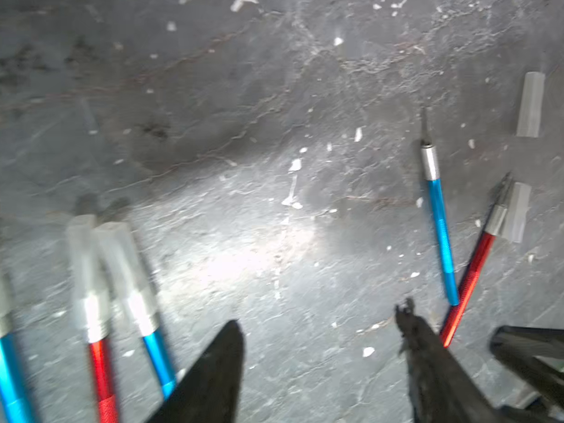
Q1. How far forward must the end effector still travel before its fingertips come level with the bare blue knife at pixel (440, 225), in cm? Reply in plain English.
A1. Only counting the approach direction, the bare blue knife at pixel (440, 225) is forward of the fingertip plane by 9.7 cm.

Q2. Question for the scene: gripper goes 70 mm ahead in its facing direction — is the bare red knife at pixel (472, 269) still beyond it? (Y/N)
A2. Y

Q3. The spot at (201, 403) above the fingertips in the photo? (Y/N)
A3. N.

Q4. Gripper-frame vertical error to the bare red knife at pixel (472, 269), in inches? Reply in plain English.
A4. For the arm to point straight at the bare red knife at pixel (472, 269), its up/down shift in gripper coordinates is 2.9 in down.

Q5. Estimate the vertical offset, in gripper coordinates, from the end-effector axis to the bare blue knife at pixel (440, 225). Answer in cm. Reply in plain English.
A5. The gripper's vertical error to the bare blue knife at pixel (440, 225), expressed in its own frame, is 3.3 cm down.

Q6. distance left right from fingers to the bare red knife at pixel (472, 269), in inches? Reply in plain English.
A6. Measured left/right from the fingertips, the bare red knife at pixel (472, 269) sits 4.2 in right.

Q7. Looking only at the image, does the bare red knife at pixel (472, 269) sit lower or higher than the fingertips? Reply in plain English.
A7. The bare red knife at pixel (472, 269) is higher in the image.

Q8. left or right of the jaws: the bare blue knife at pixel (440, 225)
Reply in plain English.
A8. Aligning the TCP with the bare blue knife at pixel (440, 225) requires a shift to the right.

